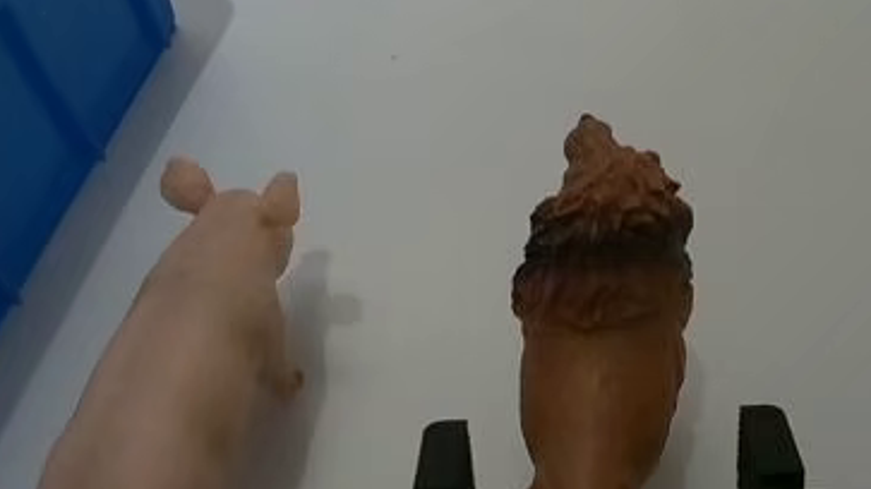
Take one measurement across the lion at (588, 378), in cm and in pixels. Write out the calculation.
Physical size ≈ 2.9 cm
Edges: (520, 378), (684, 379)
Size in pixels = √((684 − 520)² + (379 − 378)²) = 164 px
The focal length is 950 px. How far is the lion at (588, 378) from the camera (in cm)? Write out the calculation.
Distance from the camera = focal length × physical size / size in pixels = 950 × 2.9 / 164 = 16.8 cm
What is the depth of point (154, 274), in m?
0.187
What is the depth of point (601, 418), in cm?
16.1
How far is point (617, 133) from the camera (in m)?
0.271
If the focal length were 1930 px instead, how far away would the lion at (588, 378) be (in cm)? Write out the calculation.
Distance from the camera = focal length × physical size / size in pixels = 1930 × 2.9 / 164 = 34.1 cm
